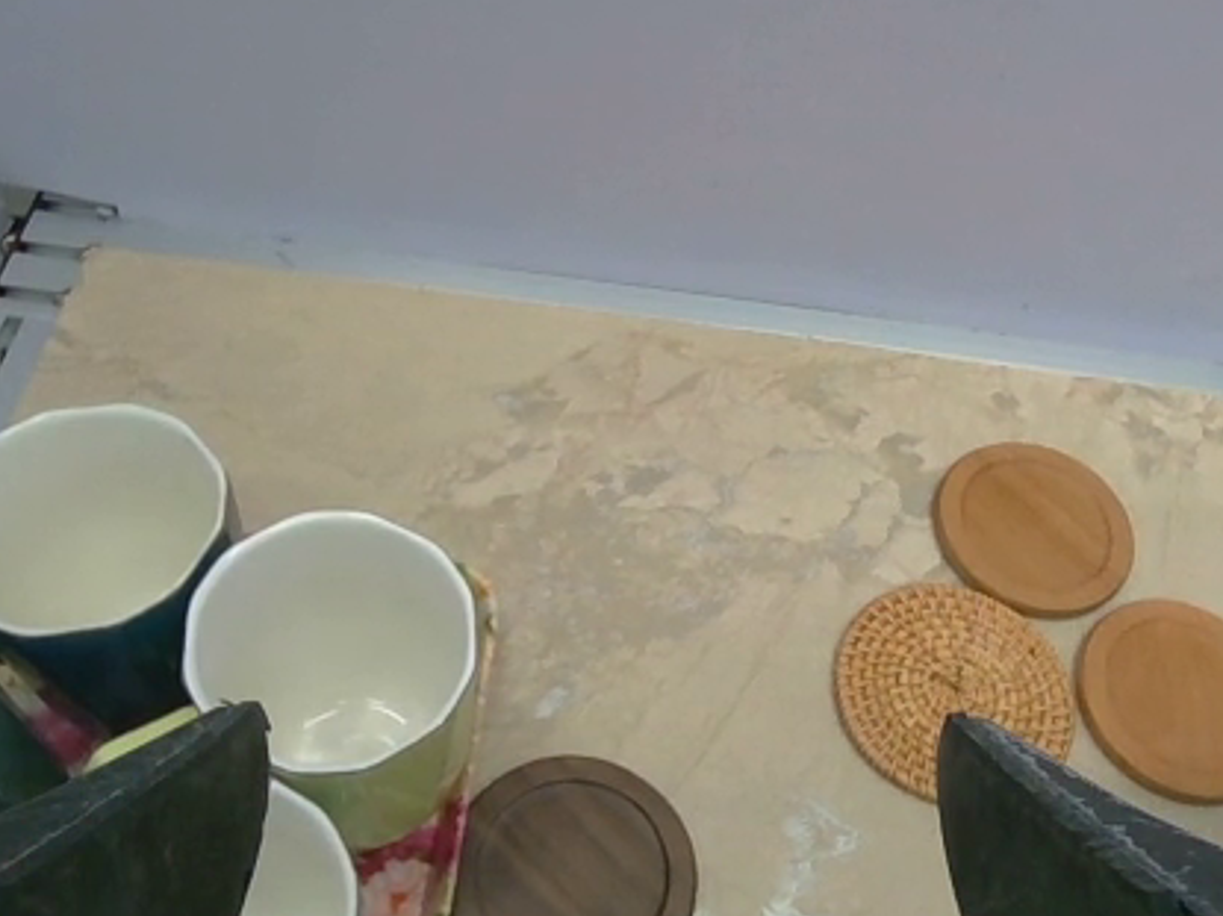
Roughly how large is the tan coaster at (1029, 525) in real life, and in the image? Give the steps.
Real size ~ 9.0 cm
Edge pixels: (946, 475), (1123, 581)
Size in pixels = sqrt((1123 - 946)**2 + (581 - 475)**2) = 206 px
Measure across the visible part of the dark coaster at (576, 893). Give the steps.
Real size ~ 8.4 cm
Edge pixels: (461, 863), (693, 902)
Size in pixels = sqrt((693 - 461)**2 + (902 - 863)**2) = 235 px
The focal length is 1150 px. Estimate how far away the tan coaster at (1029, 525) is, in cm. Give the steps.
Depth = focal length * real size / size in pixels = 1150 * 9.0 / 206 = 50.2 cm
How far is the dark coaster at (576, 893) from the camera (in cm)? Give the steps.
Depth = focal length * real size / size in pixels = 1150 * 8.4 / 235 = 41.1 cm
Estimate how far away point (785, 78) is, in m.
0.48
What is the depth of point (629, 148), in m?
0.52
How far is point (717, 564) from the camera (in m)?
0.49
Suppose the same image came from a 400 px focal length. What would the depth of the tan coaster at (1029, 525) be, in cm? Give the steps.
Depth = focal length * real size / size in pixels = 400 * 9.0 / 206 = 17.5 cm
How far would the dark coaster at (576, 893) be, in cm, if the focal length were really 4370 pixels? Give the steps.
Depth = focal length * real size / size in pixels = 4370 * 8.4 / 235 = 156.2 cm
